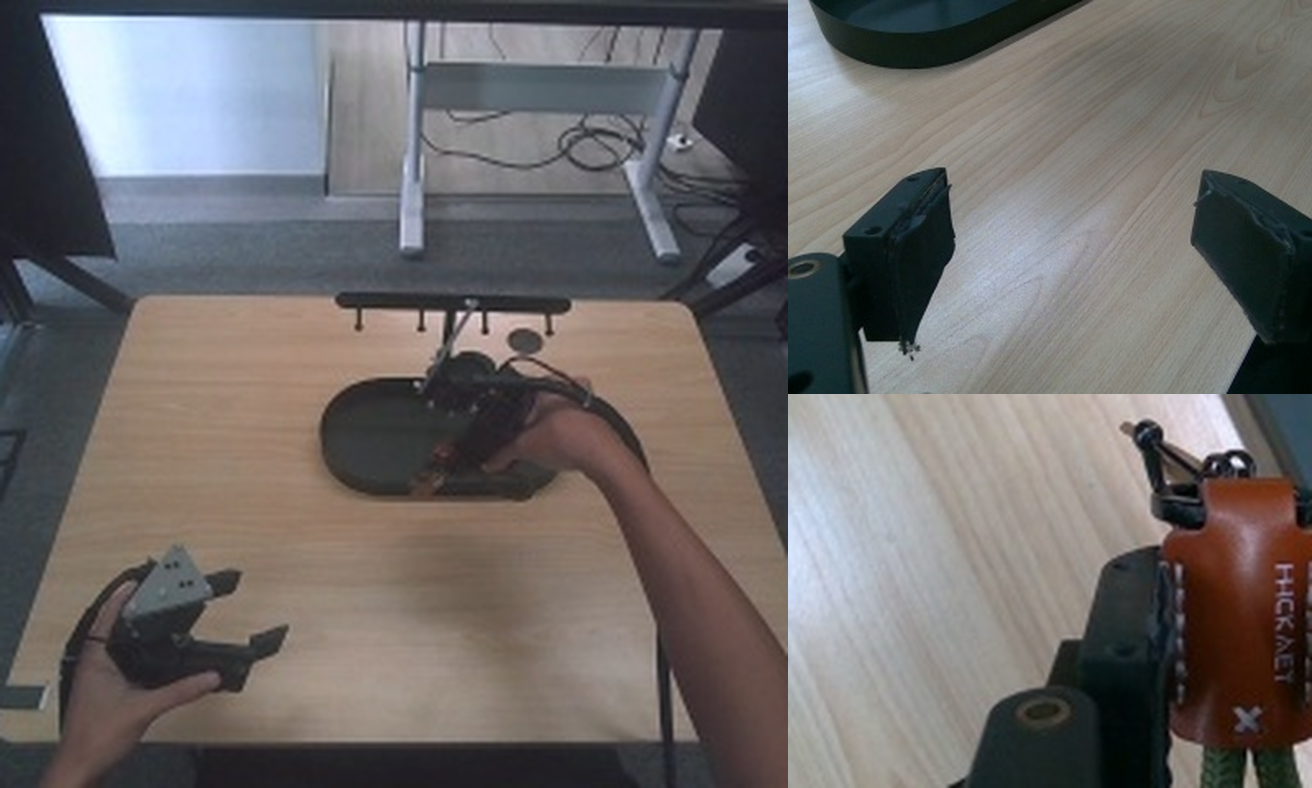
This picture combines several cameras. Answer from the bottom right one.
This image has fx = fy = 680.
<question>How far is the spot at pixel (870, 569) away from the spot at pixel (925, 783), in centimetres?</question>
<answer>7.6 centimetres</answer>
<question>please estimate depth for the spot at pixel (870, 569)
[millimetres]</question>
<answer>248 millimetres</answer>
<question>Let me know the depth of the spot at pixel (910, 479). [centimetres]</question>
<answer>24.3 centimetres</answer>
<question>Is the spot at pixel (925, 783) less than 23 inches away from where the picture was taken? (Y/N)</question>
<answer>Y</answer>
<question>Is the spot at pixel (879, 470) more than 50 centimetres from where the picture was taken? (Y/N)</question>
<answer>N</answer>
